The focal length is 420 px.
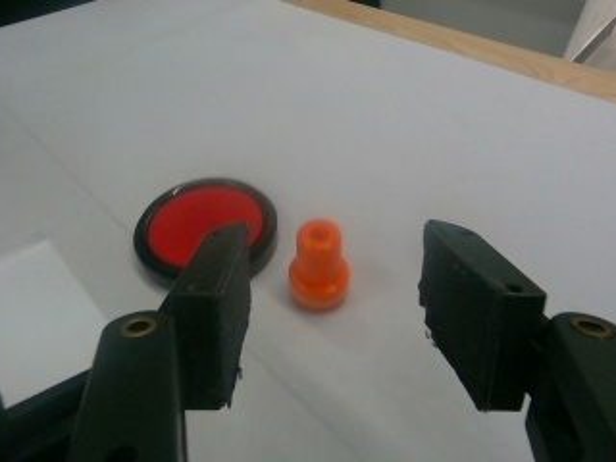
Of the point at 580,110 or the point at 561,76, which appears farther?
the point at 561,76

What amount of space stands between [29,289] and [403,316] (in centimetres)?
17.2

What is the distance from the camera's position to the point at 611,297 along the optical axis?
183 mm

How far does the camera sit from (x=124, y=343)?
0.063 m

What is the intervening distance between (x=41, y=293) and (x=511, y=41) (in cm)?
166.7

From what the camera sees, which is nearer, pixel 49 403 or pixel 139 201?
pixel 49 403

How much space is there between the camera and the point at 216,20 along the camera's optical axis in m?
0.424

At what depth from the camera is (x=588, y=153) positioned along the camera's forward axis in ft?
0.838

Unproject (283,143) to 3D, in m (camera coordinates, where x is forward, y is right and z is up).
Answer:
(0.270, -0.016, 0.057)

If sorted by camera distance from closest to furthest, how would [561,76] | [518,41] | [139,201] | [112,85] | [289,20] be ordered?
[139,201] → [112,85] → [561,76] → [289,20] → [518,41]

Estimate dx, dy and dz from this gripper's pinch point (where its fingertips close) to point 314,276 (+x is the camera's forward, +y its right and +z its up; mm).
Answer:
(57, -4, -12)

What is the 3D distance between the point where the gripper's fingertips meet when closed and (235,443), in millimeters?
82

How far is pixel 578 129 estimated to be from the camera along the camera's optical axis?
0.273 m

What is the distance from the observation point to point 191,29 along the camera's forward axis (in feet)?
1.336

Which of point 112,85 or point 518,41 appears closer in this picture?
point 112,85

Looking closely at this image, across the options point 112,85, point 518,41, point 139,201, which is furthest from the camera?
point 518,41

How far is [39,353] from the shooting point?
17.0 centimetres

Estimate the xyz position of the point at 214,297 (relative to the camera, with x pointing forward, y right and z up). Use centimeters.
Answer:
(7.2, -1.6, -1.1)

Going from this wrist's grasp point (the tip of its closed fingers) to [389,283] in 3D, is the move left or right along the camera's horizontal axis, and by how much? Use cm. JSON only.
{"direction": "right", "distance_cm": 3.1}

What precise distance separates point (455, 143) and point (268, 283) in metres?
0.155

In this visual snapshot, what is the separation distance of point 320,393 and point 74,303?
118mm

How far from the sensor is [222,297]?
0.074 meters

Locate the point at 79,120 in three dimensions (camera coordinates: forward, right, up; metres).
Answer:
(0.296, -0.164, 0.080)

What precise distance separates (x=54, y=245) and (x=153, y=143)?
3.72 inches

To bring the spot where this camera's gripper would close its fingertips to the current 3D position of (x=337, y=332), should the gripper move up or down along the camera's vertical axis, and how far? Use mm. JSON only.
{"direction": "down", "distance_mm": 36}

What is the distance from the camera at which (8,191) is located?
0.243 meters

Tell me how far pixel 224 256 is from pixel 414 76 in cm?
29.3
